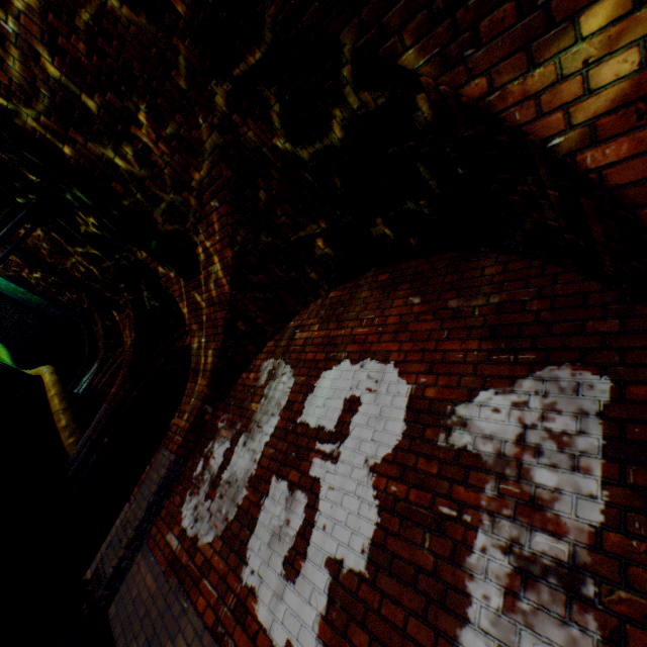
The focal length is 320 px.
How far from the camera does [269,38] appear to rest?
1.96 m

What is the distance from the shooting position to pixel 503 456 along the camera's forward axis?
5.52 feet

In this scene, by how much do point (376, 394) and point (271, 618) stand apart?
1.58 metres

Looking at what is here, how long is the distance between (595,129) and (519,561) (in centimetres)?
181

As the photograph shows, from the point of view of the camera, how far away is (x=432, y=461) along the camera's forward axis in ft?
6.30

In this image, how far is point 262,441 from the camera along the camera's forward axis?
3.15 metres

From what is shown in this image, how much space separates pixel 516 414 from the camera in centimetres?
175

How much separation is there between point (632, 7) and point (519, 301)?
1397mm

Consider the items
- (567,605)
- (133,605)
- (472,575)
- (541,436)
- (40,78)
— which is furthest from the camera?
(133,605)

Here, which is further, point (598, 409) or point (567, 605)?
point (598, 409)

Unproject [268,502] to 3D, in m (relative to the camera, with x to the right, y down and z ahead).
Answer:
(-0.45, 1.46, 2.64)

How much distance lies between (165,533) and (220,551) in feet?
3.67

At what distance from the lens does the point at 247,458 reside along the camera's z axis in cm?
316

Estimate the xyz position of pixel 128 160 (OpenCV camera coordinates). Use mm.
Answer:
(-1908, -1601, 3172)

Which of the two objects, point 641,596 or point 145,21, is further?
point 145,21

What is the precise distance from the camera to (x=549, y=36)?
125 cm

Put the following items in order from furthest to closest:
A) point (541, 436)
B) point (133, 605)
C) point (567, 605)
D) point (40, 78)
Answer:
point (133, 605) → point (40, 78) → point (541, 436) → point (567, 605)

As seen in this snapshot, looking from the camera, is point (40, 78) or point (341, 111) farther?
point (40, 78)

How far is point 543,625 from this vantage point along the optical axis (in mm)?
1269

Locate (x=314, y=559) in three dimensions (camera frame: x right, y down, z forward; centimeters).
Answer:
(-6, 152, 208)

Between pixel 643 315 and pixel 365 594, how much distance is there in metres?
2.05

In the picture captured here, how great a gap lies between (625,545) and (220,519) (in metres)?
2.84

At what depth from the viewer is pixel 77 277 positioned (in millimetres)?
7352
